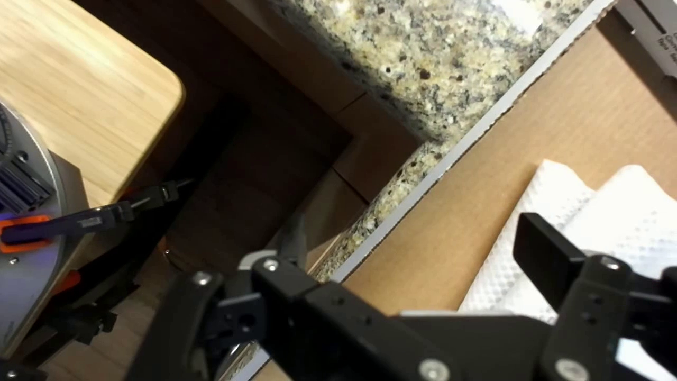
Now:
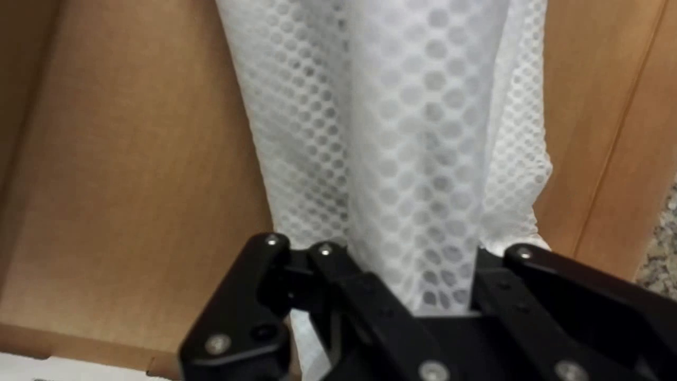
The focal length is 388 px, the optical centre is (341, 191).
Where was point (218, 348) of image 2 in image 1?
on the gripper
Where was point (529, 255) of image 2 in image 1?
on the gripper
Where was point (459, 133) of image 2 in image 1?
out of view
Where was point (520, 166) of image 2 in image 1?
out of view
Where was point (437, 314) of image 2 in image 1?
on the gripper
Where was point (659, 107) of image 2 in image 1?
out of view
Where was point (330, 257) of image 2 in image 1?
on the gripper
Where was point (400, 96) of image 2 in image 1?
out of view
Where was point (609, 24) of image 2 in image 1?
out of view
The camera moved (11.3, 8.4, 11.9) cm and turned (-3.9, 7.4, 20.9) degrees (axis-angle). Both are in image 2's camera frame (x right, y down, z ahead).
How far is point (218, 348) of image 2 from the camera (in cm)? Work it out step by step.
Match in image 1: it moves with the camera, so can't triangulate
Estimated depth ≈ 8.3 cm
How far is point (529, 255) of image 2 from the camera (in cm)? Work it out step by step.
Match in image 1: it moves with the camera, so can't triangulate
Estimated depth ≈ 12.0 cm
